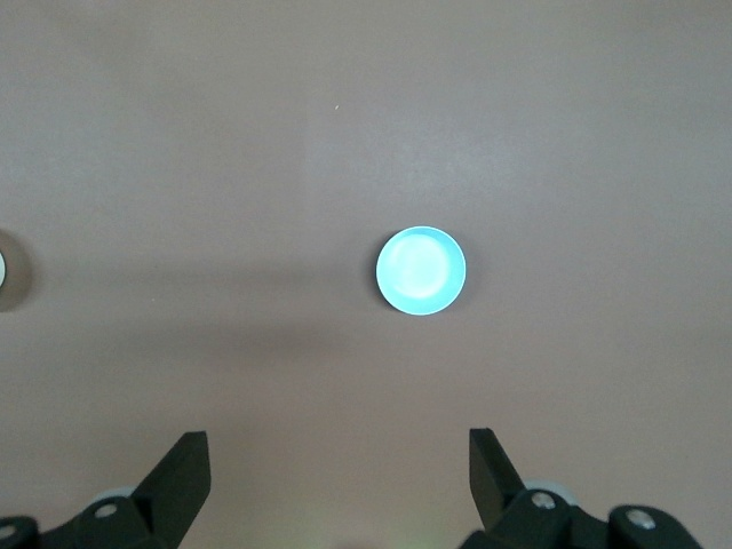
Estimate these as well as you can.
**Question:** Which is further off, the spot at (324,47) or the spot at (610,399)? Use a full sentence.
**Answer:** From the camera's viewpoint, the farther of the spot at (324,47) and the spot at (610,399) is the spot at (610,399).

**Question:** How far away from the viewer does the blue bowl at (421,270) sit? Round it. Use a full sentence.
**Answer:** The scene depth at the blue bowl at (421,270) is 0.62 meters.

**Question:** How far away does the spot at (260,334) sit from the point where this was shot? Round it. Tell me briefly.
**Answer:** The scene depth at the spot at (260,334) is 0.65 meters.

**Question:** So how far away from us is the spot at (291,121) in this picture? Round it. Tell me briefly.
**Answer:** The scene depth at the spot at (291,121) is 0.60 meters.

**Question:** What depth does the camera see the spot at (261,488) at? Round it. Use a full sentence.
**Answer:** The z-distance from the camera to the spot at (261,488) is 0.67 meters.

